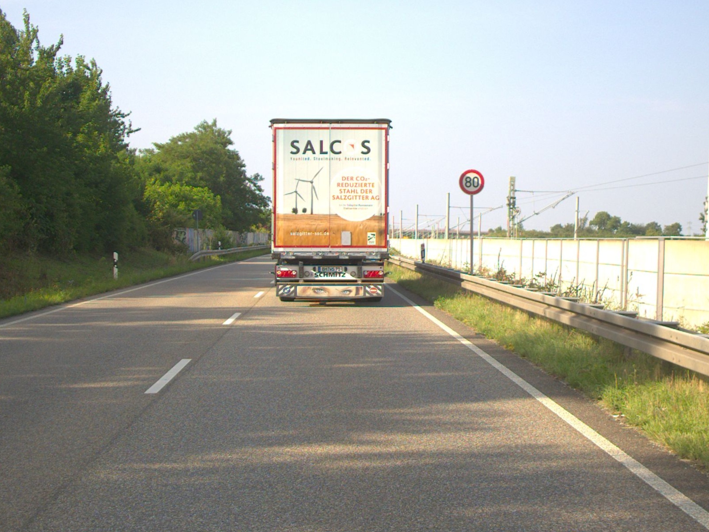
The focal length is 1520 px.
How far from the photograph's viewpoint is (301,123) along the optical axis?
32.1 metres

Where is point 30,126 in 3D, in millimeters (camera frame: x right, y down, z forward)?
(-11770, -5052, 55283)

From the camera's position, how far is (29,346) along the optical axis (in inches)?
834

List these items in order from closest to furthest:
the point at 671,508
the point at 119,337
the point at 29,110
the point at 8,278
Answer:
the point at 671,508 < the point at 119,337 < the point at 8,278 < the point at 29,110

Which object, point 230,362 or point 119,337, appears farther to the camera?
point 119,337

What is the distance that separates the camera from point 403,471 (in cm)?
1014

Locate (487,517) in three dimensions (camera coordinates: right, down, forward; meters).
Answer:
(0.75, 1.40, 8.58)

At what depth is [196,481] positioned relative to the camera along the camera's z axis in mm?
9629

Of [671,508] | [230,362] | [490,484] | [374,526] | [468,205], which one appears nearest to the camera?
[374,526]

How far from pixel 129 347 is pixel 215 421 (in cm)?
871

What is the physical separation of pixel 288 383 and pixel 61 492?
7.30 meters

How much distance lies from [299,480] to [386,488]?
644mm

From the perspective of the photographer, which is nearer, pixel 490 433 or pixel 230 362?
pixel 490 433

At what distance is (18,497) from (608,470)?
3.90 m

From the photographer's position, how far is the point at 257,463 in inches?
407

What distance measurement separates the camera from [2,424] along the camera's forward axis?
1229 centimetres

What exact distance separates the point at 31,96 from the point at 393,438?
152 ft

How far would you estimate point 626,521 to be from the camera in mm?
8496

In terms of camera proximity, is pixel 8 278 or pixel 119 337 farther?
pixel 8 278

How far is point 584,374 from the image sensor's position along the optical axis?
1616 centimetres

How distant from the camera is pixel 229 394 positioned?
14.9m

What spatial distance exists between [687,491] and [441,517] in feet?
6.42

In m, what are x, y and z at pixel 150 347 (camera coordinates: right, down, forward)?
(-2.86, 1.13, 21.32)
